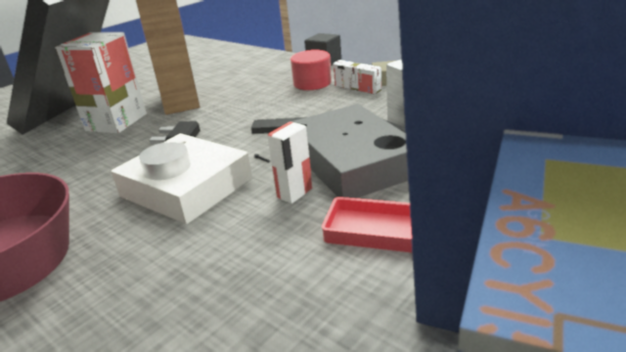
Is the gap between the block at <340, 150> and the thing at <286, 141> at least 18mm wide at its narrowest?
no
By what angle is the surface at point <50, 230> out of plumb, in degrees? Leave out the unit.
16
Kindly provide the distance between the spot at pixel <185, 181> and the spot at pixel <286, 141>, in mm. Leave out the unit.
82
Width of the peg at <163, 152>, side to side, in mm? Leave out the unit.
36
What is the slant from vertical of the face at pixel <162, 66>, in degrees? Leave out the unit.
0
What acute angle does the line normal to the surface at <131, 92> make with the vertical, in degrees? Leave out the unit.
90
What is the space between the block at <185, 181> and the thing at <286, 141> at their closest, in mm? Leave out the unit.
38
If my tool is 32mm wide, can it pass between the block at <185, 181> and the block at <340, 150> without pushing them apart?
yes
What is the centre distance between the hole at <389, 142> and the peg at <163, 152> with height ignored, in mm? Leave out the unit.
172
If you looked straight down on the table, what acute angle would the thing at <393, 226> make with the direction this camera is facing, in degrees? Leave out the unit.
70
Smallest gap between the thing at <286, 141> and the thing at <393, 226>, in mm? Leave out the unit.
34
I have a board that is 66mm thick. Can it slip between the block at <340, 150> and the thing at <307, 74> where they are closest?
yes
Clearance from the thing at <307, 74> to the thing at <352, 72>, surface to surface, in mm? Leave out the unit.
7
